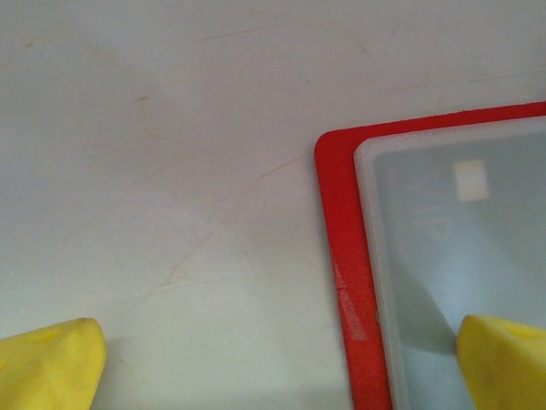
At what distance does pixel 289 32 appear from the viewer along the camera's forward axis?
0.114 m

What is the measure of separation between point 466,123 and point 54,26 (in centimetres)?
13.6

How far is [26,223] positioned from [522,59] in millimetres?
163

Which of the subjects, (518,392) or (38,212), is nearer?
(518,392)

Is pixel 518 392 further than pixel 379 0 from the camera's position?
No

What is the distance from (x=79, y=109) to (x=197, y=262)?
0.062m

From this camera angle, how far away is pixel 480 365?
8.3 cm

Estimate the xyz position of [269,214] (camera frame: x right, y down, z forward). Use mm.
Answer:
(-1, 3, 107)

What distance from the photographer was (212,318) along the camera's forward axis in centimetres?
10.4

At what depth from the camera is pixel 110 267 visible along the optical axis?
10.7 centimetres

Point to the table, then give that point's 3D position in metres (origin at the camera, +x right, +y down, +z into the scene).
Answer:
(164, 121), at (-0.034, -0.026, 0.111)

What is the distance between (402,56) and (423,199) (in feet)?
0.151

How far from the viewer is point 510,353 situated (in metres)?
0.072

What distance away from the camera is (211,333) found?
0.340ft

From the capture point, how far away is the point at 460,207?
0.106 m

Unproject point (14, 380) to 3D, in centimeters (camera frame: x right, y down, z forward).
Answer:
(-4.8, 3.3, 6.6)

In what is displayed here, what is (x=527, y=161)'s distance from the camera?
10.7 cm
